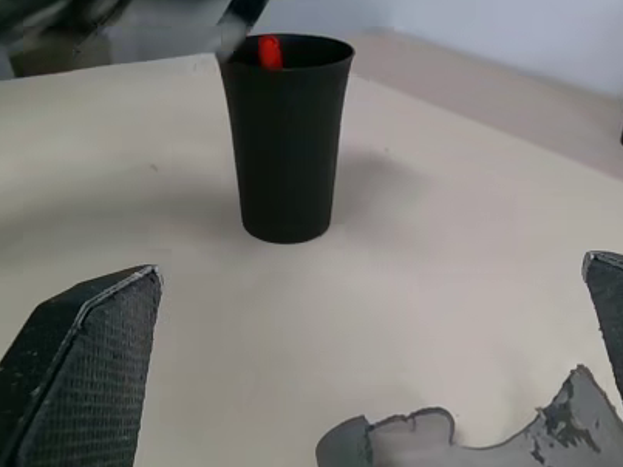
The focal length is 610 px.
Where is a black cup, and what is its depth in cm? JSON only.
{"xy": [291, 141], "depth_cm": 35.1}
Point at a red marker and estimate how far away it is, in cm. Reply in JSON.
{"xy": [269, 51], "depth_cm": 36.0}
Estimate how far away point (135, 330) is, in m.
0.089
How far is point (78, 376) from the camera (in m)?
0.068
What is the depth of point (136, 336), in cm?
9.0
